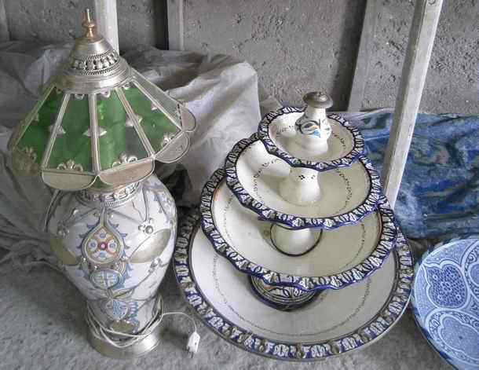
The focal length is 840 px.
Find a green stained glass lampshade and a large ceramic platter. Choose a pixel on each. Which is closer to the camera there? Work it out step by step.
Green stained glass lampshade: at (100, 123), depth ≈ 146.1 cm
Large ceramic platter: at (296, 326), depth ≈ 173.8 cm
Depths: 146.1 < 173.8
Closer to the camera: green stained glass lampshade
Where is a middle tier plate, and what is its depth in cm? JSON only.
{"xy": [283, 269], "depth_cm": 173.7}
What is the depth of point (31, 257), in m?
1.98
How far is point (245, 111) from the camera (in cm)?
203.6
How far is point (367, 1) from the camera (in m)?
2.25
